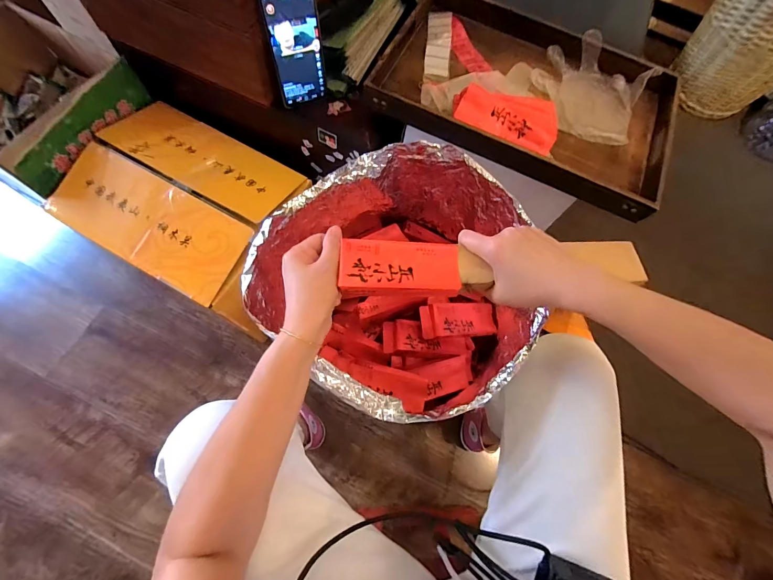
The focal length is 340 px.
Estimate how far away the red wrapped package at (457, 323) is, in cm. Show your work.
Opposite edges: (420, 321), (493, 317)
Real size ≈ 12.2 cm
Size in the image = sqrt((493 - 420)^2 + (321 - 317)^2) = 73 px
Depth = focal length * real size / size in the image = 340 * 12.2 / 73 = 56.8 cm
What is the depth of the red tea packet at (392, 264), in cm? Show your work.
Opposite edges: (338, 269), (459, 269)
Real size ≈ 12.2 cm
Size in the image = 459 - 338 = 121 px
Depth = focal length * real size / size in the image = 340 * 12.2 / 121 = 34.3 cm
